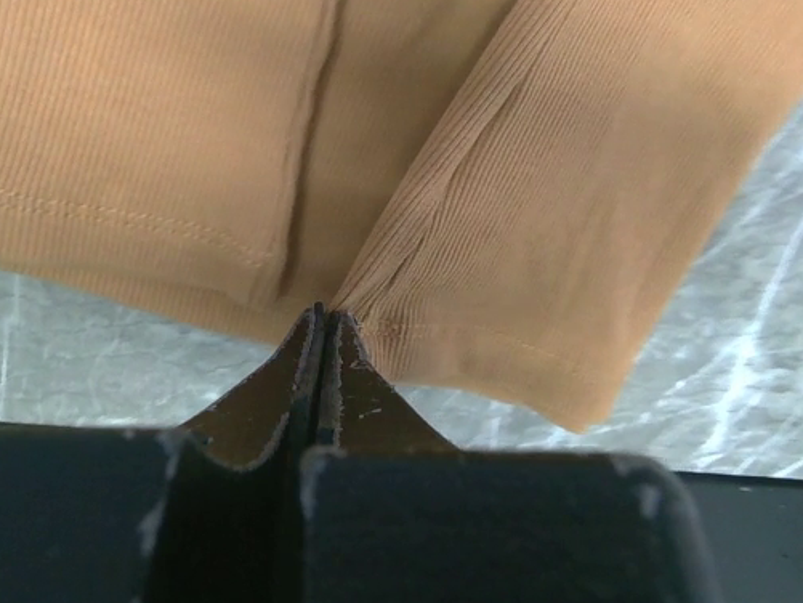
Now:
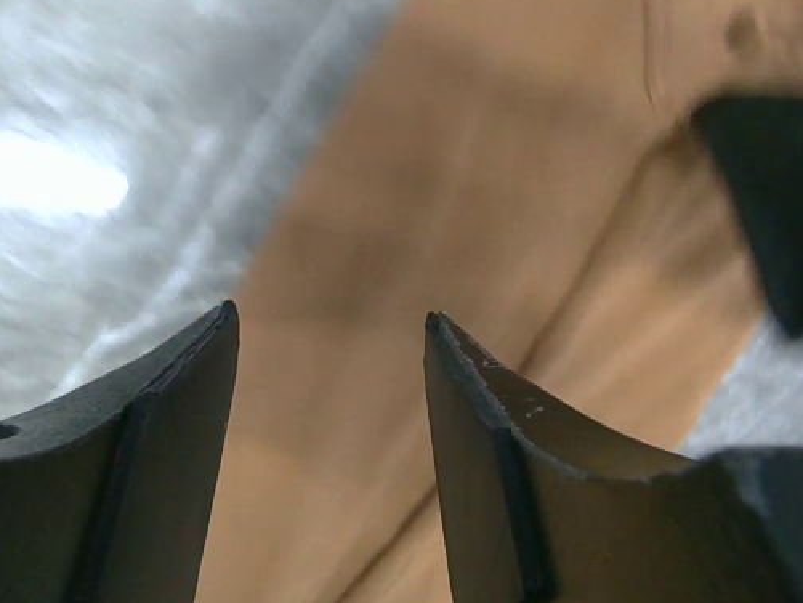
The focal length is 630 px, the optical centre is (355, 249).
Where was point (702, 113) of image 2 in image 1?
moved
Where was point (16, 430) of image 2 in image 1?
on the gripper
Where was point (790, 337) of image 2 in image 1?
moved
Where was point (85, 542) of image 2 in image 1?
on the gripper
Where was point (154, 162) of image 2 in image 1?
out of view
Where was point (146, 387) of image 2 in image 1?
on the gripper
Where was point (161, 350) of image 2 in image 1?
on the gripper
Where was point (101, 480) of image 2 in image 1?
on the gripper
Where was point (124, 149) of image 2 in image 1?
out of view
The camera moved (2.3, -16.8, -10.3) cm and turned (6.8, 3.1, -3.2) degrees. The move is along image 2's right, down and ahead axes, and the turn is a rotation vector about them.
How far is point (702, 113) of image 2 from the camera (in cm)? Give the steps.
Same point in image 1: it moved, so can't triangulate
Depth by eye ≈ 17.6 cm
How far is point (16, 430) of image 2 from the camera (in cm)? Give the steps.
Same point in image 1: it moves with the camera, so can't triangulate
Depth by eye ≈ 7.6 cm
